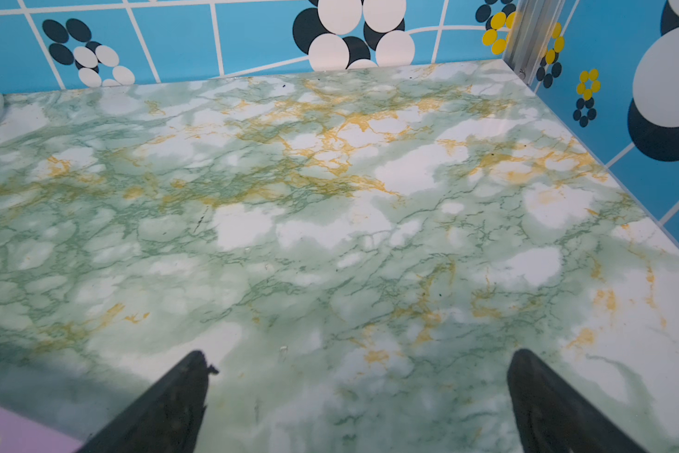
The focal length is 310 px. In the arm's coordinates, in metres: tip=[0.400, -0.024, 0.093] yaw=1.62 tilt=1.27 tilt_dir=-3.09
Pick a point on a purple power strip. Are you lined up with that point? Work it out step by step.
Purple power strip: at (32, 448)
Spot straight below the gripper: (351, 426)
Gap right in the picture ≈ -0.120 m
Gap up in the picture ≈ -0.013 m
Picture right, in the arm's axes = (cos(yaw), sin(yaw)) = (cos(1.62), sin(1.62)) = (-0.049, 0.999)
Picture up, in the arm's axes = (-sin(yaw), cos(yaw)) = (-0.999, -0.049)
Move = gap right × picture right + gap up × picture up = -0.120 × (-0.049, 0.999) + (-0.013) × (-0.999, -0.049) = (0.019, -0.119) m
Goal = tip + move = (0.400, -0.024) + (0.019, -0.119) = (0.419, -0.143) m
Distance to move = √(0.019² + (-0.119)²) = 0.121 m
Lined up (within 0.02 m)? 0.121 ≥ 0.02, so no
